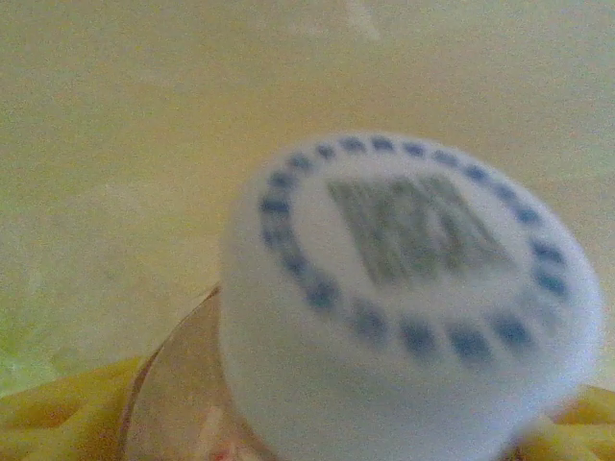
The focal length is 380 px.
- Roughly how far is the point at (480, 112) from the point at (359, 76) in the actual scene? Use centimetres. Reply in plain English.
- That's roughly 17.3cm.
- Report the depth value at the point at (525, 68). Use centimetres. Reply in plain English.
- Its depth is about 39.7cm.
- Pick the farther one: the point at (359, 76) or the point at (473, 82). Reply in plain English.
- Looks like the point at (473, 82).
